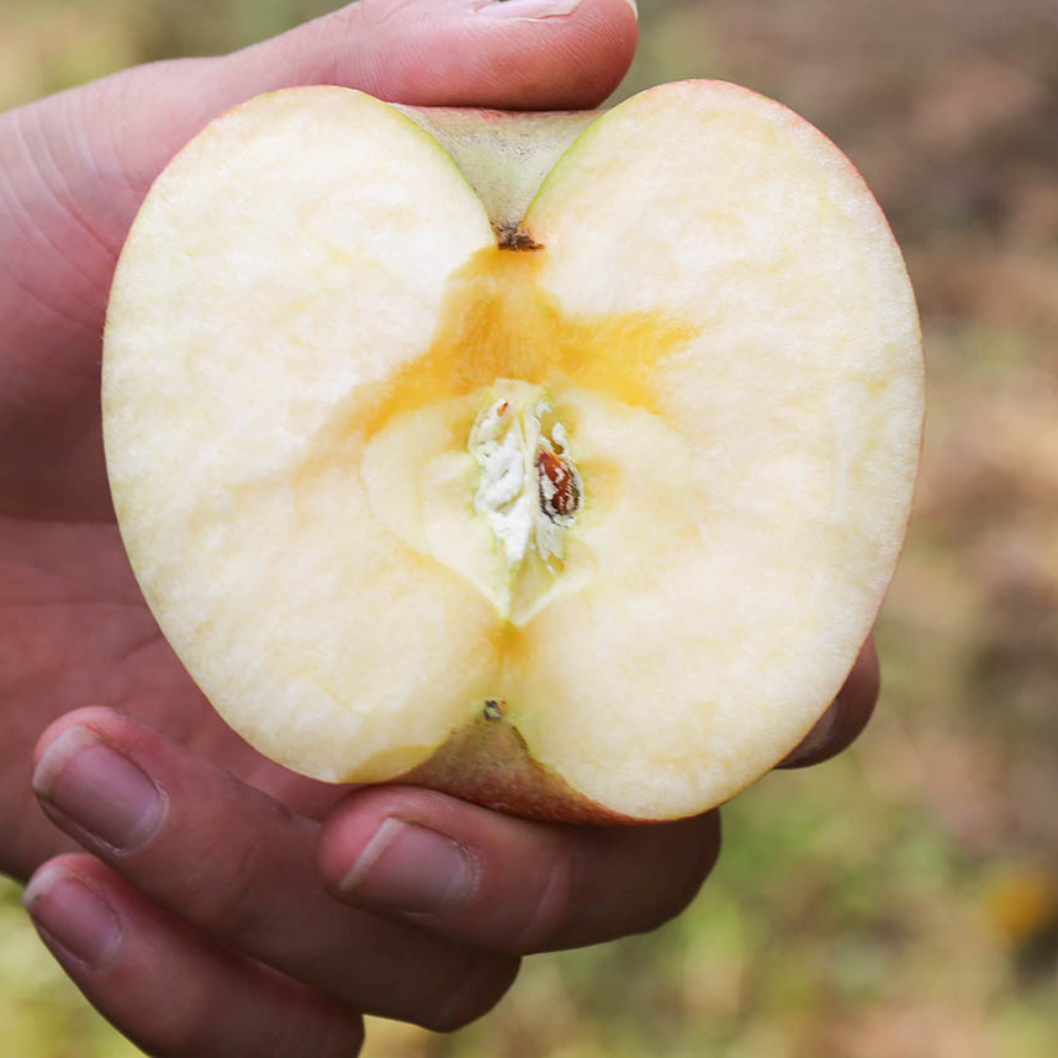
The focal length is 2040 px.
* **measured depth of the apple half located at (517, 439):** 21.3 centimetres.
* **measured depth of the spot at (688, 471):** 20.8 centimetres.
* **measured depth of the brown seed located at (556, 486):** 21.3 centimetres.
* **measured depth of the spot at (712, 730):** 20.3 centimetres.
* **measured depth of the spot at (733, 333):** 20.5 centimetres.
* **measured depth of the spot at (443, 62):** 23.2 centimetres.
